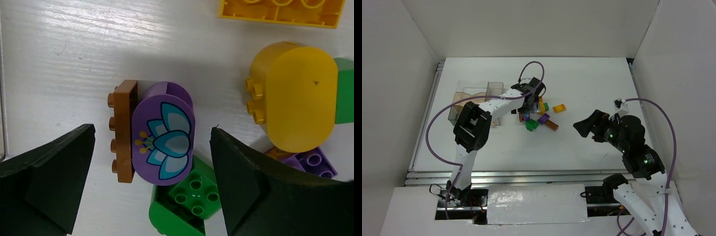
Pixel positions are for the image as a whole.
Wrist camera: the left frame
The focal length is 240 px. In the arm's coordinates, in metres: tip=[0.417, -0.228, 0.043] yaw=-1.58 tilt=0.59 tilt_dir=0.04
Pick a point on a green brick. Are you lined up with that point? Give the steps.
Green brick: at (188, 208)
Where the gripper would land: (150, 131)
Error right in the image ≈ 0.026 m
Error up in the image ≈ -0.065 m
Image right, in the arm's axes = (cos(yaw), sin(yaw)) = (cos(-1.58), sin(-1.58)) = (-0.009, -1.000)
Image up, in the arm's axes = (-sin(yaw), cos(yaw)) = (1.000, -0.009)
Move = error right × image right + error up × image up = 0.026 × (-0.009, -1.000) + (-0.065) × (1.000, -0.009) = (-0.065, -0.025) m
Goal = tip + move = (0.417, -0.228) + (-0.065, -0.025) = (0.352, -0.253) m
Distance to move = √((-0.065)² + (-0.025)²) = 0.070 m
Lined up (within 0.02 m)? 0.070 ≥ 0.02, so no
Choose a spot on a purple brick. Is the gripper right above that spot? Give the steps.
Purple brick: at (309, 161)
Where the gripper would land: (150, 131)
Error right in the image ≈ 0.104 m
Error up in the image ≈ -0.023 m
Image right, in the arm's axes = (cos(yaw), sin(yaw)) = (cos(-1.58), sin(-1.58)) = (-0.009, -1.000)
Image up, in the arm's axes = (-sin(yaw), cos(yaw)) = (1.000, -0.009)
Move = error right × image right + error up × image up = 0.104 × (-0.009, -1.000) + (-0.023) × (1.000, -0.009) = (-0.024, -0.104) m
Goal = tip + move = (0.417, -0.228) + (-0.024, -0.104) = (0.393, -0.332) m
Distance to move = √((-0.024)² + (-0.104)²) = 0.107 m
Lined up (within 0.02 m)? 0.107 ≥ 0.02, so no
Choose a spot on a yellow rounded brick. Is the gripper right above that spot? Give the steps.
Yellow rounded brick: at (296, 96)
Where the gripper would land: (150, 131)
Error right in the image ≈ 0.082 m
Error up in the image ≈ 0.024 m
Image right, in the arm's axes = (cos(yaw), sin(yaw)) = (cos(-1.58), sin(-1.58)) = (-0.009, -1.000)
Image up, in the arm's axes = (-sin(yaw), cos(yaw)) = (1.000, -0.009)
Move = error right × image right + error up × image up = 0.082 × (-0.009, -1.000) + 0.024 × (1.000, -0.009) = (0.023, -0.082) m
Goal = tip + move = (0.417, -0.228) + (0.023, -0.082) = (0.440, -0.310) m
Distance to move = √(0.023² + (-0.082)²) = 0.085 m
Lined up (within 0.02 m)? 0.085 ≥ 0.02, so no
